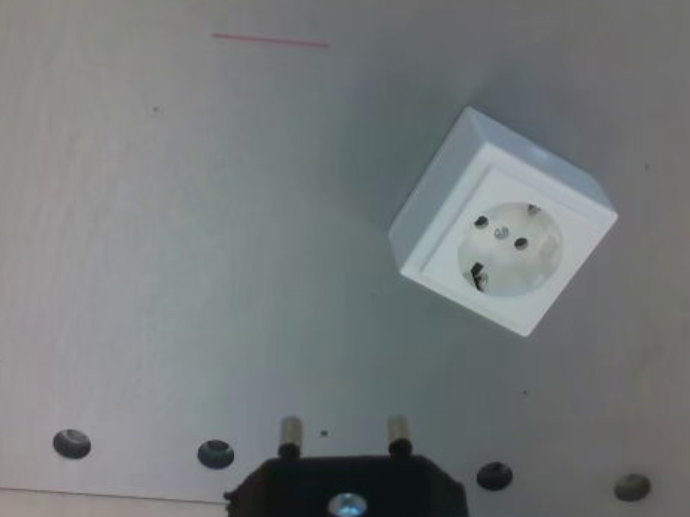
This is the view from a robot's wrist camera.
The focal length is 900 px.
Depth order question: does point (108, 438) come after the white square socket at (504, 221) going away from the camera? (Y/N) Y
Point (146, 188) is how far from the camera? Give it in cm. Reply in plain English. Roughly 39.0 centimeters.
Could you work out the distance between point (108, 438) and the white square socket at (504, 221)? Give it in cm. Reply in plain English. Roughly 22.3 centimeters.
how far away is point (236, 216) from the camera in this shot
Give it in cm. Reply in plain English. Estimated at 39.6 centimeters.
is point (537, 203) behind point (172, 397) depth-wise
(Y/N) N
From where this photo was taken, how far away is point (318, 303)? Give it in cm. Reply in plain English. I'd say 41.3 centimeters.
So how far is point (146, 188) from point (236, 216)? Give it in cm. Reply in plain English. About 4.0 centimeters apart.
